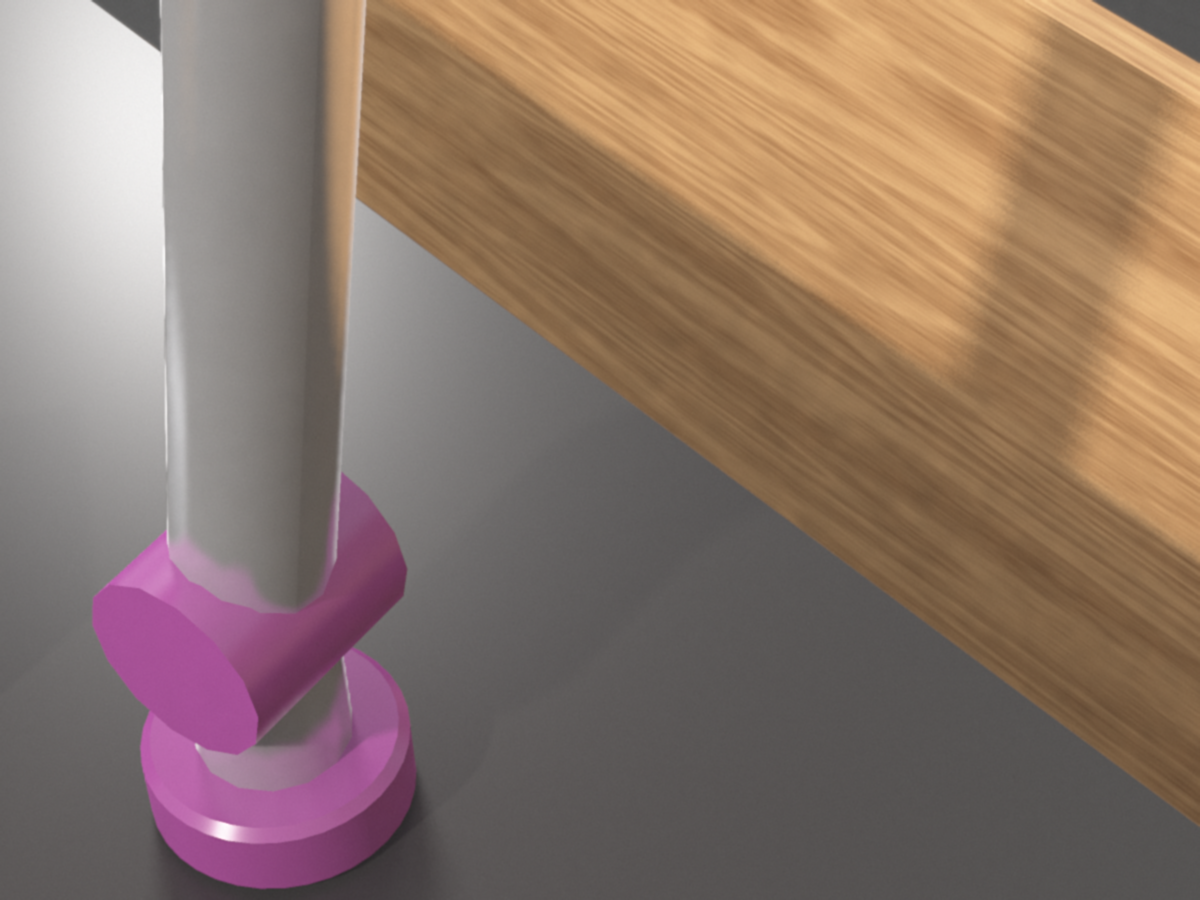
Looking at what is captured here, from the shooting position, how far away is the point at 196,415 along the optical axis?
1.06m

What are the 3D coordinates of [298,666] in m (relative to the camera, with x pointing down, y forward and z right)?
(0.075, 1.150, -0.105)

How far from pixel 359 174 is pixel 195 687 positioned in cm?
85.3

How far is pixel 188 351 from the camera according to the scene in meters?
1.04

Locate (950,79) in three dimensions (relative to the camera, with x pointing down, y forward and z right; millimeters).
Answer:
(-165, 1471, 156)

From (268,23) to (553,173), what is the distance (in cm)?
87.5

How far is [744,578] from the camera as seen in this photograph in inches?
52.02

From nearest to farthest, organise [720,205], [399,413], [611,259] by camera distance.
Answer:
1. [399,413]
2. [720,205]
3. [611,259]

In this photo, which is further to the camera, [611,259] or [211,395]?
[611,259]

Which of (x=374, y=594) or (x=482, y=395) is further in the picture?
(x=482, y=395)

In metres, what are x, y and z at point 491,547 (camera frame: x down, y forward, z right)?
(0.040, 1.339, -0.044)

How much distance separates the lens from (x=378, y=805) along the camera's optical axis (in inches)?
47.82

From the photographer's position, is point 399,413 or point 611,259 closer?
point 399,413

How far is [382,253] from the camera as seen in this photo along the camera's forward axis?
4.810 feet

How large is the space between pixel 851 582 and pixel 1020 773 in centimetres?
11.5

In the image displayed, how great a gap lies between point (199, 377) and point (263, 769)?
0.21 meters

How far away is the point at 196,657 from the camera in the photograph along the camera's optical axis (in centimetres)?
113.9

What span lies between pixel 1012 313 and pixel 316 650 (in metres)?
0.49

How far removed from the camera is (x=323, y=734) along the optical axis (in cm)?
120.3

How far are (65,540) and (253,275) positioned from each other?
38.0 centimetres

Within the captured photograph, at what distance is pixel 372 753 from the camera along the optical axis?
122.1 centimetres

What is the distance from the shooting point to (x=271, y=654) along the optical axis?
3.731ft

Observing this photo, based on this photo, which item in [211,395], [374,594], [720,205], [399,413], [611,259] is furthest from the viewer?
[611,259]
